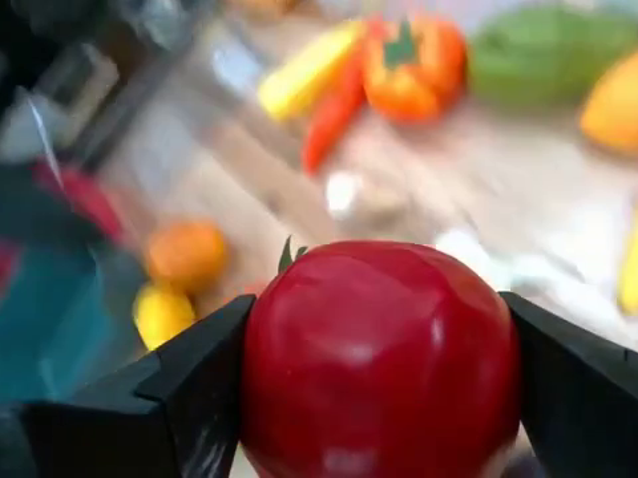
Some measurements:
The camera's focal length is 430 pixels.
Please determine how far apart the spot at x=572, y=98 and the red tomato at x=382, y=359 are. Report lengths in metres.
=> 0.303 m
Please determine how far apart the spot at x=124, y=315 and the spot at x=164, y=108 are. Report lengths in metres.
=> 0.272 m
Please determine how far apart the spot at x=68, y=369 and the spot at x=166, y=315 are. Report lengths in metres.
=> 0.189 m
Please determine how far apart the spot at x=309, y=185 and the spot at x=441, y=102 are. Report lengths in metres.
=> 0.135 m
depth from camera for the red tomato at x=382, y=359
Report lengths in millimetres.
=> 71 mm
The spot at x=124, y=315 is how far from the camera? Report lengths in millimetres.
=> 414 mm
